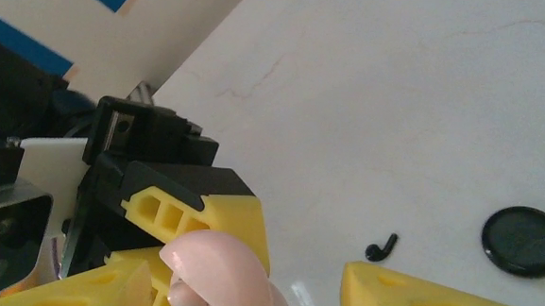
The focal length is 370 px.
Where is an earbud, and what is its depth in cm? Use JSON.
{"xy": [373, 252], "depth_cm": 31.9}
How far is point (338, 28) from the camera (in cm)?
47.1
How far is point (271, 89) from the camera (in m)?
0.50
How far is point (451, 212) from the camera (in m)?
0.30
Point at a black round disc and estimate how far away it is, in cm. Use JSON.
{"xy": [514, 229], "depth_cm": 25.8}
